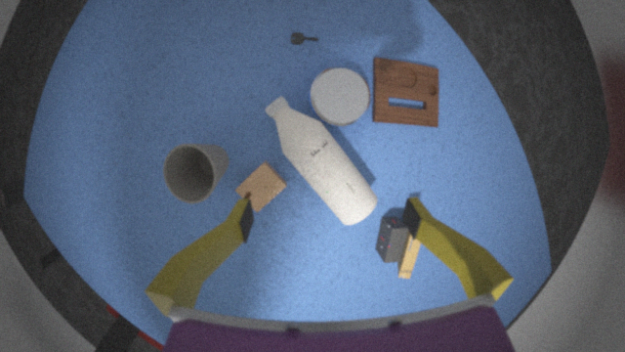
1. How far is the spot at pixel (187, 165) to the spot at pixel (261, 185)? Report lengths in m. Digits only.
0.113
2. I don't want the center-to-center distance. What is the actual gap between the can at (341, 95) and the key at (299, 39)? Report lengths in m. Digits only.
0.052
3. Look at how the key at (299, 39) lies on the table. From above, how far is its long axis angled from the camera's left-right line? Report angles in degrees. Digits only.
2
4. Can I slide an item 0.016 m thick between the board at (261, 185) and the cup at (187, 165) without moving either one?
yep
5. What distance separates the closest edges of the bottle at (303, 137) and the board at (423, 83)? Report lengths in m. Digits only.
0.069
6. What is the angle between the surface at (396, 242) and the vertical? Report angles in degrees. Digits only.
90
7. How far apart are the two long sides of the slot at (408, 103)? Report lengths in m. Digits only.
0.014
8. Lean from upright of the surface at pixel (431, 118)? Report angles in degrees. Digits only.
90
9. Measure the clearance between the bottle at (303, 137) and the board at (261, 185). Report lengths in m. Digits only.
0.031
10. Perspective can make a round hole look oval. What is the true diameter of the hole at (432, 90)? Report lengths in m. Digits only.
0.018
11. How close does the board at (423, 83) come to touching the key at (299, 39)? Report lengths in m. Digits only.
0.088
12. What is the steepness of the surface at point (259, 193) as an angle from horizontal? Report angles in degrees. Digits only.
0
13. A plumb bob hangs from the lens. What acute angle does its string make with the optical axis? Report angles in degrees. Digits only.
14
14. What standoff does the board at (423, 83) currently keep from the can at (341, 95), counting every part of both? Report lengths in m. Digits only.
0.014
